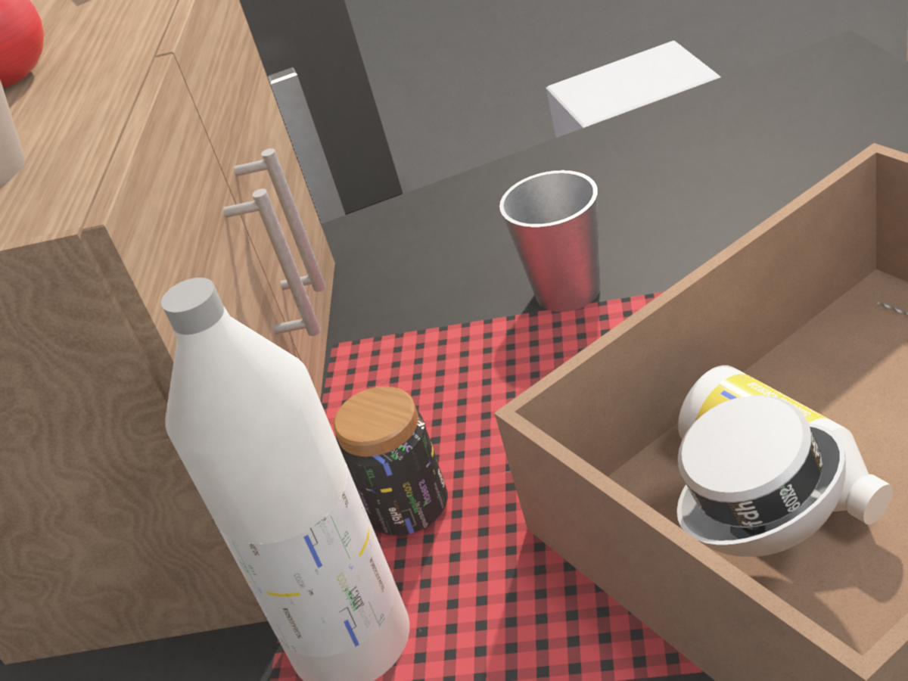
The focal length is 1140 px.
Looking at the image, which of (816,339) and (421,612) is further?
(816,339)

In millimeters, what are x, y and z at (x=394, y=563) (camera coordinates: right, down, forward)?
(-44, 167, 852)

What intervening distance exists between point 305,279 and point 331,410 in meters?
0.12

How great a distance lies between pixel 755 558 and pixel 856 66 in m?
0.69

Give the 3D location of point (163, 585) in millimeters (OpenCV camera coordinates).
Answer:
(-207, 174, 810)

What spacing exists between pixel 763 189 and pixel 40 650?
0.77 m

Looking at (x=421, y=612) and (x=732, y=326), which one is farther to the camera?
(x=732, y=326)

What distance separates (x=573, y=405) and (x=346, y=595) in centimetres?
20.9

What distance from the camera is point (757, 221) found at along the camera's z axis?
1075 millimetres

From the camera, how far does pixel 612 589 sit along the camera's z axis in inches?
30.51

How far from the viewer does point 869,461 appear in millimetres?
819

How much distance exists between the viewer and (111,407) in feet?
2.31

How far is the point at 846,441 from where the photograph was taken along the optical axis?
764mm

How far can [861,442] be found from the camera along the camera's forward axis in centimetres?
83.4

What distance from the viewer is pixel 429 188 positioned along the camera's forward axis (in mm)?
1258

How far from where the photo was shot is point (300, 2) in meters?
2.56

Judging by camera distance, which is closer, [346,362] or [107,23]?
[107,23]
